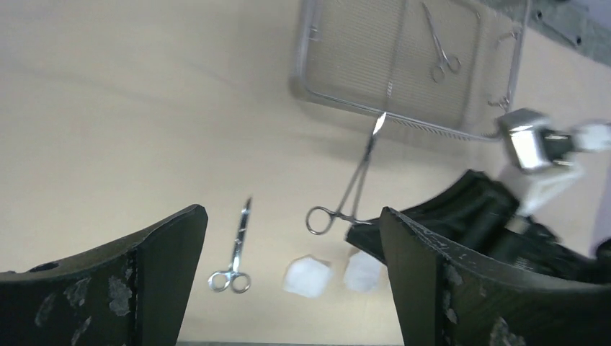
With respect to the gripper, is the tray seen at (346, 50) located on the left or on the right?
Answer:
right
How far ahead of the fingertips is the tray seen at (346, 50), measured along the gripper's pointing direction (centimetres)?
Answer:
34.9
